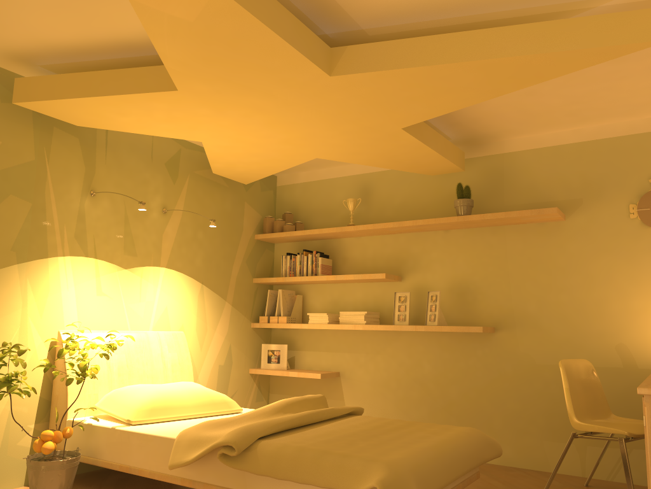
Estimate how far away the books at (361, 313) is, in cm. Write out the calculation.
Edges: (339, 313), (379, 314)
Real span ≈ 32.6 cm
Span in the image = √((379 - 339)² + (314 - 313)²) = 40 px
Focal length ≈ 560 px
Distance from the camera = focal length × real span / span in the image = 560 × 32.6 / 40 = 456.4 cm
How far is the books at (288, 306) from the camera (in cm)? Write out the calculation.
Edges: (288, 290), (288, 321)
Real span ≈ 28.0 cm
Span in the image = 321 - 290 = 31 px
Distance from the camera = focal length × real span / span in the image = 560 × 28.0 / 31 = 505.8 cm
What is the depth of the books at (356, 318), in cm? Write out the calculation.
Edges: (339, 317), (379, 318)
Real span ≈ 32.9 cm
Span in the image = √((379 - 339)² + (318 - 317)²) = 40 px
Distance from the camera = focal length × real span / span in the image = 560 × 32.9 / 40 = 460.6 cm
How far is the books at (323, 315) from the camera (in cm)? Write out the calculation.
Edges: (307, 314), (339, 315)
Real span ≈ 27.0 cm
Span in the image = √((339 - 307)² + (315 - 314)²) = 32 px
Distance from the camera = focal length × real span / span in the image = 560 × 27.0 / 32 = 472.5 cm
